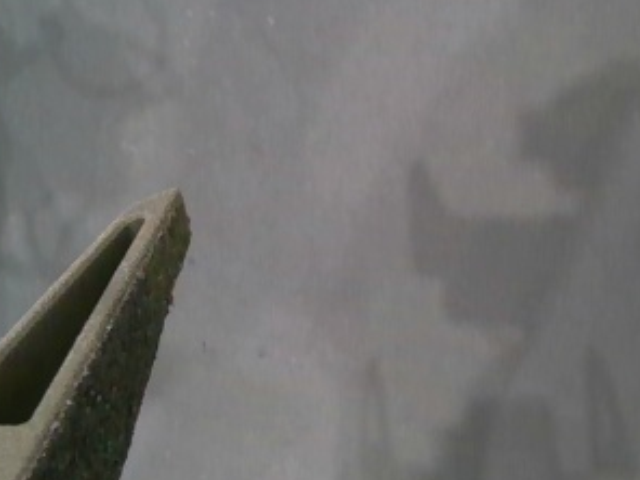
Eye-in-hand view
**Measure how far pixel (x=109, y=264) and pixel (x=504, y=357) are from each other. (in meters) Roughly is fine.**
~0.25 meters.

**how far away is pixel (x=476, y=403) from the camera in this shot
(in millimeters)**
~328 millimeters.

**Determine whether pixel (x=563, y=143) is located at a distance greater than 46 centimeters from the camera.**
No.

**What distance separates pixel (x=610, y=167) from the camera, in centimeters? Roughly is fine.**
~29 centimeters.

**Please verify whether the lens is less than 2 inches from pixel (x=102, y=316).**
No.

